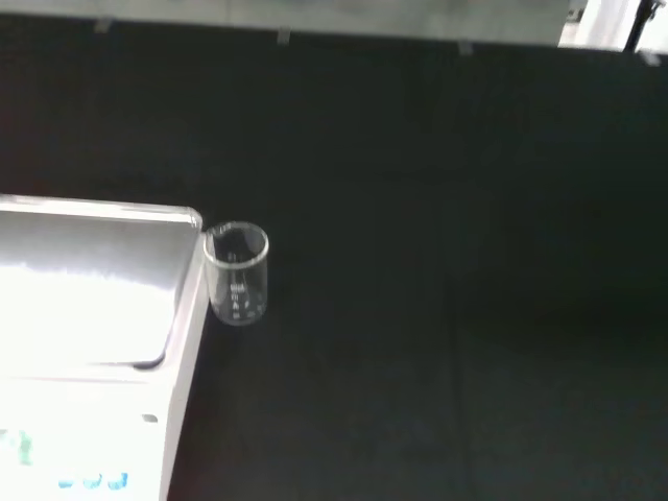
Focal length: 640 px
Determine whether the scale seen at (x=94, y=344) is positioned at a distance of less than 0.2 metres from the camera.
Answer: no
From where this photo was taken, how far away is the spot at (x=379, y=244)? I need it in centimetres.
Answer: 63.6 centimetres
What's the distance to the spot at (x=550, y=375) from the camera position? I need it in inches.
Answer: 21.3 inches
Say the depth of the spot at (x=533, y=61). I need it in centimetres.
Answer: 92.9 centimetres
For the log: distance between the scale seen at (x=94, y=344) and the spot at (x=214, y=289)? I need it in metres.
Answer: 0.114 metres
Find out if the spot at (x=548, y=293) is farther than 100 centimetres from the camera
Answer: no
